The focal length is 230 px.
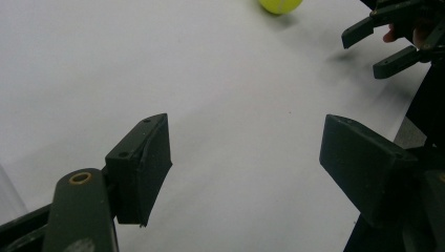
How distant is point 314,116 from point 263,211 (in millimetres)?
128

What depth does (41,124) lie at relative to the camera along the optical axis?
0.531ft

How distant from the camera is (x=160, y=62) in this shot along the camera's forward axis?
22.0cm

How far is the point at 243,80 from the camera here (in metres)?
0.24

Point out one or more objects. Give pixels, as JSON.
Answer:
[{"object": "ball", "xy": [281, 3]}]

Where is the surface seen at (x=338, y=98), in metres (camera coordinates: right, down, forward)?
(0.147, -0.034, 0.284)

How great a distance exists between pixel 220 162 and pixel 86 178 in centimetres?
13.4

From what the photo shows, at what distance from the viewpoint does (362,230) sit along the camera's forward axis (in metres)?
0.20

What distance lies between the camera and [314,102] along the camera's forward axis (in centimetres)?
26.6

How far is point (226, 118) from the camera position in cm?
21.5

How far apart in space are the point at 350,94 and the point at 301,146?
126mm

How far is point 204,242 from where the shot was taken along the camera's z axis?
0.16 metres

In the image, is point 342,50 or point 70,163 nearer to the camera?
point 70,163

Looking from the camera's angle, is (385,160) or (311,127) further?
(311,127)

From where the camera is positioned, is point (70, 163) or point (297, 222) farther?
point (297, 222)

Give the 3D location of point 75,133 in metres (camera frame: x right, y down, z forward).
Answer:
(-0.108, 0.006, 0.166)

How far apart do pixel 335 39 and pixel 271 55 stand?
0.458ft

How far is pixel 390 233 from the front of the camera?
8.07 inches
